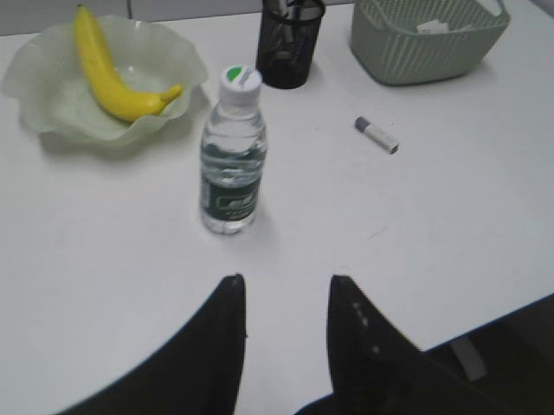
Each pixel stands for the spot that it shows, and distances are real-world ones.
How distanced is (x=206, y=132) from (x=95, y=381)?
21.2cm

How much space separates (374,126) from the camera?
545 millimetres

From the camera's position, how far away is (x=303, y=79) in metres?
0.591

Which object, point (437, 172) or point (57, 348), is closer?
point (57, 348)

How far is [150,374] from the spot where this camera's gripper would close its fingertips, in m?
0.054

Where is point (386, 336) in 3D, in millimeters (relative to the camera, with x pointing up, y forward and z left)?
(-29, 85, -22)

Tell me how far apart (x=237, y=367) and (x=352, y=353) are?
3.1cm

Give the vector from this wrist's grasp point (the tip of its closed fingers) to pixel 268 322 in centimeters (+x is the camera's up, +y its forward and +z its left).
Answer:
(-8.5, 25.8, 1.0)

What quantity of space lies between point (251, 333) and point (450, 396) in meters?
0.322

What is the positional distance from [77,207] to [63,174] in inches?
1.89

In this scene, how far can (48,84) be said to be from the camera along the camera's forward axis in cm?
50.3

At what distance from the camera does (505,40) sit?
2.460ft

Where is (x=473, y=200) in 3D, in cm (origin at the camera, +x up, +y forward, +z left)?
(-1.0, 50.3, -23.1)

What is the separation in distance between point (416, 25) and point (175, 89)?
17.41 inches

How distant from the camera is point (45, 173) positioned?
447 mm

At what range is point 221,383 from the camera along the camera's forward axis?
0.081 meters

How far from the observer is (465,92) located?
2.086ft

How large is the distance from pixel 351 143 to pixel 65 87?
0.358 meters

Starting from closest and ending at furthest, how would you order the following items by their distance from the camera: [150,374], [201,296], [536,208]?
[150,374] < [201,296] < [536,208]

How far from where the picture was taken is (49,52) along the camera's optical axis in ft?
1.660

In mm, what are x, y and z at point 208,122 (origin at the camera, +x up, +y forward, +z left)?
(56, 344, 56)

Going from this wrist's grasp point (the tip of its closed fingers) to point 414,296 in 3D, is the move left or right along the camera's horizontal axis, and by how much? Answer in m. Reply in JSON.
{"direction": "right", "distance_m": 0.130}

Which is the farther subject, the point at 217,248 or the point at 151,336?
the point at 217,248

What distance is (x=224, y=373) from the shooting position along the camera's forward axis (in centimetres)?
8.6

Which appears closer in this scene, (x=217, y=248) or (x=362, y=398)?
(x=362, y=398)

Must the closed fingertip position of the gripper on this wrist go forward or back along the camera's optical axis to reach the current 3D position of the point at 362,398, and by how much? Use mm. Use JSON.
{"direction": "back", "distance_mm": 41}

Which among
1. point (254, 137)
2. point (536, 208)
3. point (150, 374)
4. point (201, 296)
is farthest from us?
point (536, 208)
